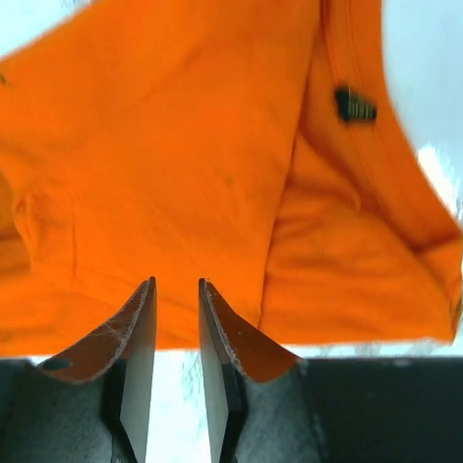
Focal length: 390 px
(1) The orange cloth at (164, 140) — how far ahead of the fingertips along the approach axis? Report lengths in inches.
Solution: 3.8
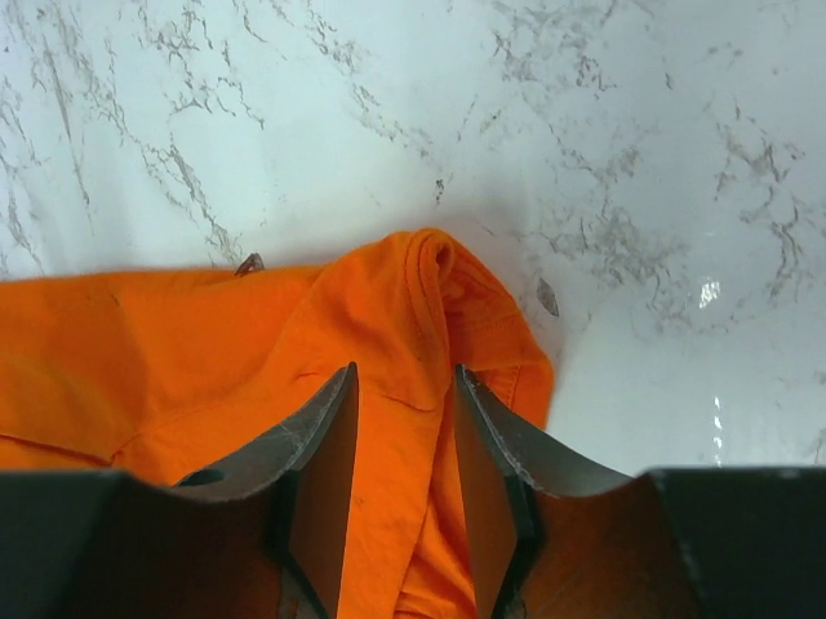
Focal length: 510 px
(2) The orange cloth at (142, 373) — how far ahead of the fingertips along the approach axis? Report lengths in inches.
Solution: 2.5
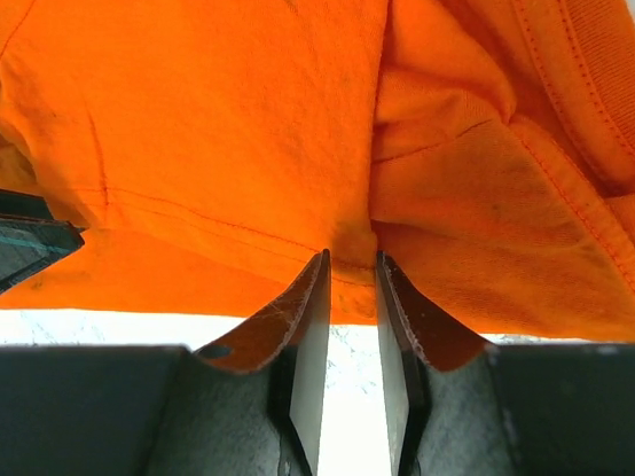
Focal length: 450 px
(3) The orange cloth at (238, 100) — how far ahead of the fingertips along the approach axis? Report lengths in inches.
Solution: 1.6
